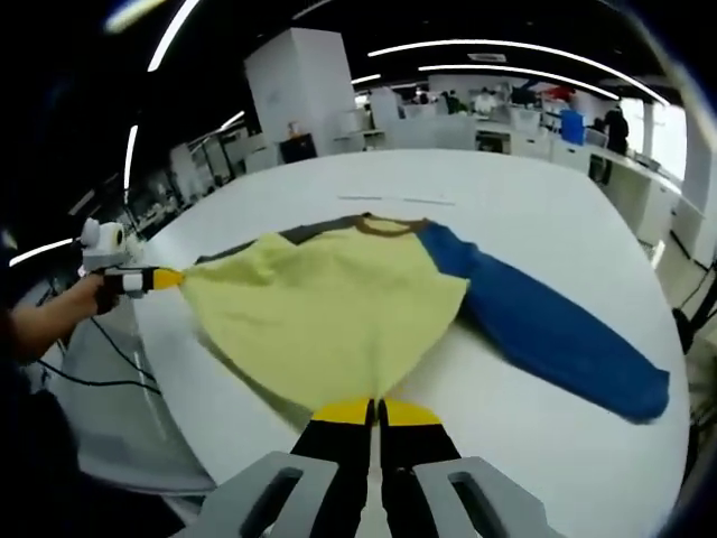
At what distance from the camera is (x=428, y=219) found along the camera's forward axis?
0.413 meters

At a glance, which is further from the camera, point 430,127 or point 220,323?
point 430,127

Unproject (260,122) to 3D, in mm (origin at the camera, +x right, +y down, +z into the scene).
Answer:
(-1654, -2486, 2664)

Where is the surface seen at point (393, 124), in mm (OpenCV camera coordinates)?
(119, -834, 1009)

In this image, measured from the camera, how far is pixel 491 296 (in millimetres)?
240

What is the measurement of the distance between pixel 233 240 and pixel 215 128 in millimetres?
5422

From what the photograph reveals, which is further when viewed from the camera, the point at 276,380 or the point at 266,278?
the point at 266,278

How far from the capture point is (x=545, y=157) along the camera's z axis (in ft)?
4.778

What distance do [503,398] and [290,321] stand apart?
0.210 metres

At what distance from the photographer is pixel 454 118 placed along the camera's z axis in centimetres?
86.3

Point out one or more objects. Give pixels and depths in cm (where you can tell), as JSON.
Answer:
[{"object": "tabletop", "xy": [538, 202], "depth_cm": 40.0}, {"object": "garment", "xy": [336, 314]}, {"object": "blue sleeve", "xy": [549, 331], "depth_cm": 19.4}]

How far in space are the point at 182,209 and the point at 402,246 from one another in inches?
224.32

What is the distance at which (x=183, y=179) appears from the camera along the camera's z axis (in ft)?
11.890

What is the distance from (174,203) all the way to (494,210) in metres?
5.821

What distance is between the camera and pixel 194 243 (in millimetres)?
640

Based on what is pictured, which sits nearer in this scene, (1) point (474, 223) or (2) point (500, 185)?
(1) point (474, 223)

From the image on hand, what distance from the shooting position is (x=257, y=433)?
0.182 metres

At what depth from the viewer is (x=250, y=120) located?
2.838 m
